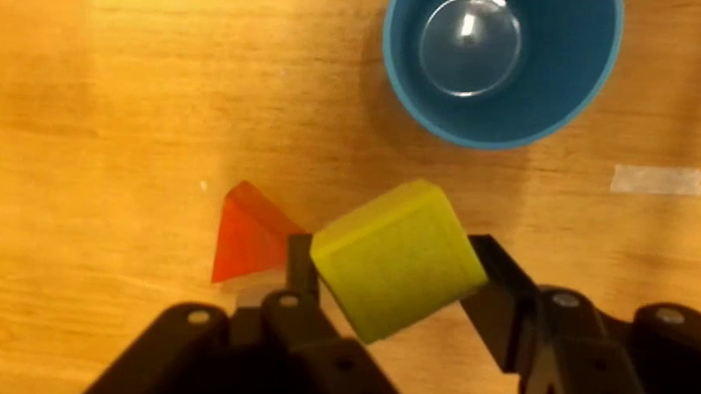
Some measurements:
Input: I'd like the distance from the camera to the cup located at <560, 43>. In centimetres, please. Roughly is fine. Just the number.
Output: 25
Input: I'd like to know the distance between the cup located at <560, 43> and the bright yellow cube located at <400, 265>. In centimetres, please. Roughly is fine. Just the number.
Output: 15
Input: Please determine whether the bright yellow cube located at <400, 265> is closer to the camera than the point at <253, 106>.
Output: yes
